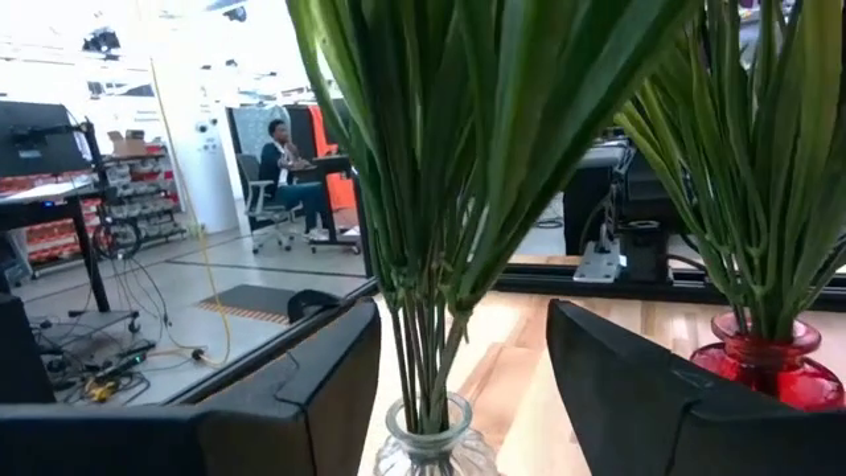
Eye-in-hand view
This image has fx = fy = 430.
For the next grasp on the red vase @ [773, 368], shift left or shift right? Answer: right
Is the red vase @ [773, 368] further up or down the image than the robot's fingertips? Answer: down
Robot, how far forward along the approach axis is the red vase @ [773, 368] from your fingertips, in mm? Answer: 43
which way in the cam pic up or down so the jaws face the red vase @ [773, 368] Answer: down
